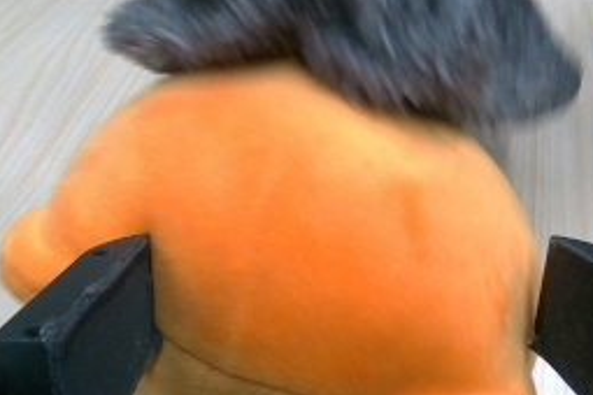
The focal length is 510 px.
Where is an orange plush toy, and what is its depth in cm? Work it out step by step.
Position in the image: (324, 207)
Edge pixels: (80, 156), (529, 364)
Size in the image = √((529 - 80)² + (364 - 156)²) = 495 px
True size ≈ 9.2 cm
Distance = focal length · true size / size in the image = 510 · 9.2 / 495 = 9.5 cm
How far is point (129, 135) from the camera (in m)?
0.092
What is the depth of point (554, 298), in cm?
9.4
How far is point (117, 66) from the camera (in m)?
0.339
